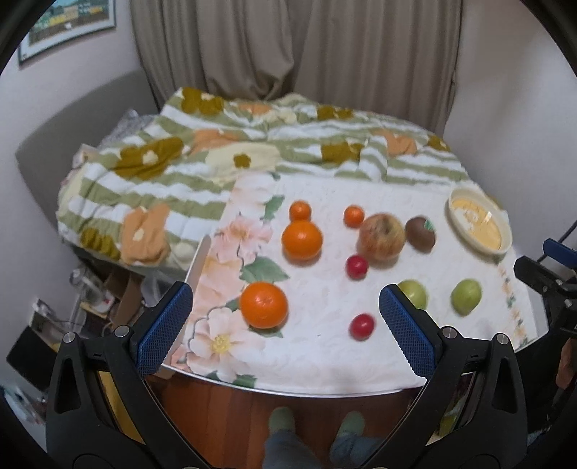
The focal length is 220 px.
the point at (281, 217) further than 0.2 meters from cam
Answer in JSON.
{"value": true}
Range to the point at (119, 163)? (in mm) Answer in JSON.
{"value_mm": 689}
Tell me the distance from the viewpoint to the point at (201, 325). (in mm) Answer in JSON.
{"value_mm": 253}
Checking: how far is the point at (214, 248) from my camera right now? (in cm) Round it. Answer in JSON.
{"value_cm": 33}
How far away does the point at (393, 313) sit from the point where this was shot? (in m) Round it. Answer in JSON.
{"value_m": 0.09}
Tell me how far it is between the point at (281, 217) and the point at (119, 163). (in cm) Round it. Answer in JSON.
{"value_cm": 77}
